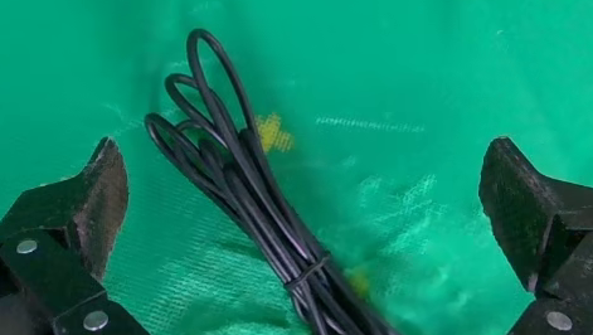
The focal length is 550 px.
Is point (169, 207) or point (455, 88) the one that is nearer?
point (169, 207)

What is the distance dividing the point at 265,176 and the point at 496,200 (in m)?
0.06

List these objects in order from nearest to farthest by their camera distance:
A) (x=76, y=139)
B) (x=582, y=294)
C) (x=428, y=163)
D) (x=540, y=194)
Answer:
(x=582, y=294)
(x=540, y=194)
(x=76, y=139)
(x=428, y=163)

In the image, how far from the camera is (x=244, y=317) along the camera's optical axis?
16.4 cm

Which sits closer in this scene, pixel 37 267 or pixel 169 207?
pixel 37 267

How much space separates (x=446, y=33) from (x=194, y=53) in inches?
3.47

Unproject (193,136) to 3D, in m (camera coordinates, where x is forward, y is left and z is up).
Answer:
(0.167, 0.032, 0.010)

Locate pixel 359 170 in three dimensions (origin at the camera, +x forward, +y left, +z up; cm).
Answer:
(17.8, -2.0, -0.1)

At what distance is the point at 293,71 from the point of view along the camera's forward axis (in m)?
0.18

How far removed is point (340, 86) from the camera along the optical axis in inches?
7.08

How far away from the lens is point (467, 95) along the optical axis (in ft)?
0.62

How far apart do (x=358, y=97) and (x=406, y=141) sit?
21 millimetres

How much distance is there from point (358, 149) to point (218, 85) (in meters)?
0.05

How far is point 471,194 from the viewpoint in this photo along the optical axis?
0.19 metres

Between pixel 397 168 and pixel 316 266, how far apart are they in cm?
4.3

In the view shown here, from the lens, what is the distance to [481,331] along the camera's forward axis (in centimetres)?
18.0

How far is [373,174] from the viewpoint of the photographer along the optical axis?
179 millimetres

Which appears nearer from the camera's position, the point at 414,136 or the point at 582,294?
the point at 582,294

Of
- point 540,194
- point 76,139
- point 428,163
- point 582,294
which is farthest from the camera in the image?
point 428,163

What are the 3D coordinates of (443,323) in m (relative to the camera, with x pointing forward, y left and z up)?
(0.177, -0.045, -0.048)

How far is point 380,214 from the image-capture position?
177mm

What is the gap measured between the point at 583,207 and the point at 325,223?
7.6 centimetres

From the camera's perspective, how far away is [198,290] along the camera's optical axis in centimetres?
16.2
